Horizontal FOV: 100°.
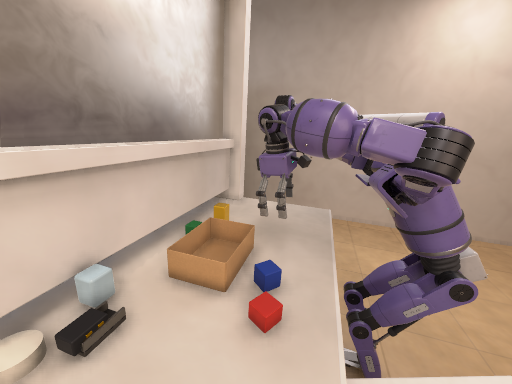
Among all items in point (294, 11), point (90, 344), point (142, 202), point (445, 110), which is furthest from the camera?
point (294, 11)

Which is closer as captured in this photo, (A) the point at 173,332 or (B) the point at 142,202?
(A) the point at 173,332

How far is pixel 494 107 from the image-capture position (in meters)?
2.566

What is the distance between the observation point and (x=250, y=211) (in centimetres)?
101.6

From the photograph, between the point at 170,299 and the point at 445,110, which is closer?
the point at 170,299

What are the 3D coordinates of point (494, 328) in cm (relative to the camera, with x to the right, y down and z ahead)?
(173.6, 99.4, 156.4)

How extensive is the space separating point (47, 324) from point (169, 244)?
322 millimetres

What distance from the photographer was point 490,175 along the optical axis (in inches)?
107.69

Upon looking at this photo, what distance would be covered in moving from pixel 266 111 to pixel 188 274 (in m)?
0.437

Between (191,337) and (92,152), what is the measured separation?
1.313ft

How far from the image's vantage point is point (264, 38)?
3.106 metres

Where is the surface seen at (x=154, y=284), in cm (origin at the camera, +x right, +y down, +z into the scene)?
(-24.4, 22.2, 51.6)

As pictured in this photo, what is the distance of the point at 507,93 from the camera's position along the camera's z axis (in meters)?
2.503

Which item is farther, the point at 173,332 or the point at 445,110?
the point at 445,110

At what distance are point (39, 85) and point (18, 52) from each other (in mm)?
49

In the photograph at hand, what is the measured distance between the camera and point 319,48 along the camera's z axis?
9.641 feet

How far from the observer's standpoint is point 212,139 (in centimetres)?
96.0

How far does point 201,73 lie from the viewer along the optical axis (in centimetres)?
84.3

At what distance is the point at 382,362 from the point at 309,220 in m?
1.085

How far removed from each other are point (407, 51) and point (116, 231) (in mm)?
3603

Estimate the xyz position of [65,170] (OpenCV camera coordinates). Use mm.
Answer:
(-339, -38, 382)

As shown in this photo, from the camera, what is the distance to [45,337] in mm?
376

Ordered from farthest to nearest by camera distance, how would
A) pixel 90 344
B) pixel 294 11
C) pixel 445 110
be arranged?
pixel 294 11
pixel 445 110
pixel 90 344
